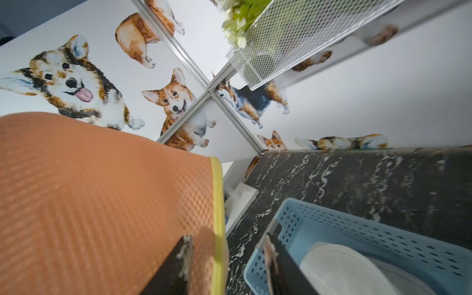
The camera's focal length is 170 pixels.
left or right for the blue basket seen at (423, 262)
[A] left [B] right
[B]
My camera shows the blue basket seen at (423, 262); should I move up or down in this frame to point straight at it?
[A] up [B] down
[B]
